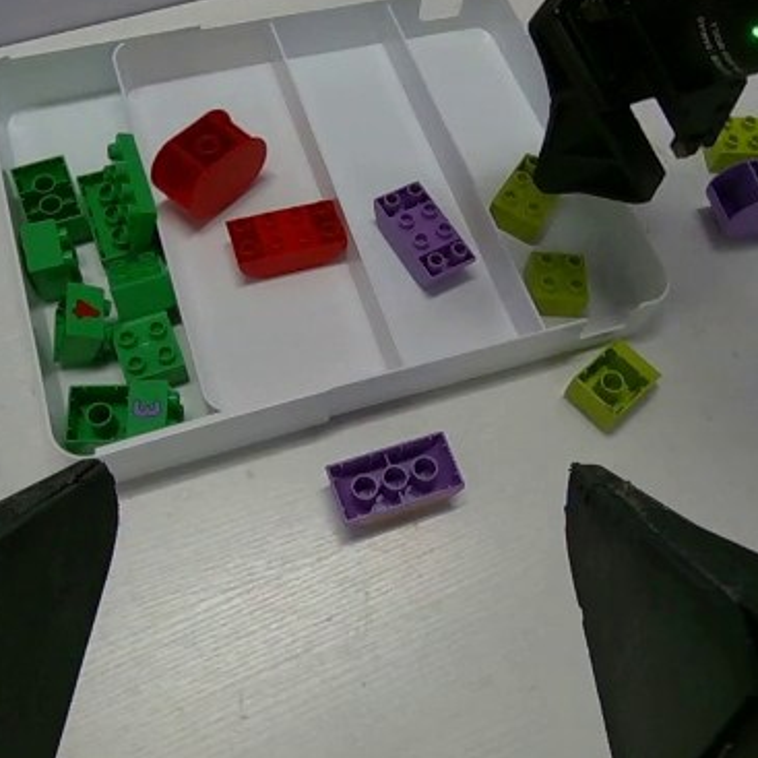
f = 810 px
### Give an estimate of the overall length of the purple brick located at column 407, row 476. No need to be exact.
About 63 mm

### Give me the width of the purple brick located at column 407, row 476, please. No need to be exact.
About 35 mm

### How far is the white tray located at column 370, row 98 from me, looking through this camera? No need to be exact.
About 537 mm

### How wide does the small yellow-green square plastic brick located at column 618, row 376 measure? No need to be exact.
About 43 mm

